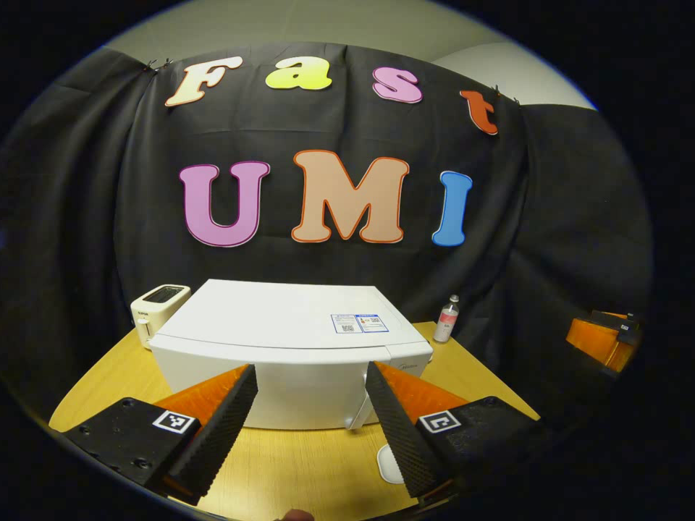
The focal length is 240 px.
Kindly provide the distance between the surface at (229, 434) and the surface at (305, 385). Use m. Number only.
0.207
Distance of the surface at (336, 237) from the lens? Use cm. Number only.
68.5
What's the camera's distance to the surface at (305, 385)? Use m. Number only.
0.254
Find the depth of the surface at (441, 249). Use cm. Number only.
76.9
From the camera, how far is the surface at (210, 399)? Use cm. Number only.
7.9
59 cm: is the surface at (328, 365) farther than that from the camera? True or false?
False.
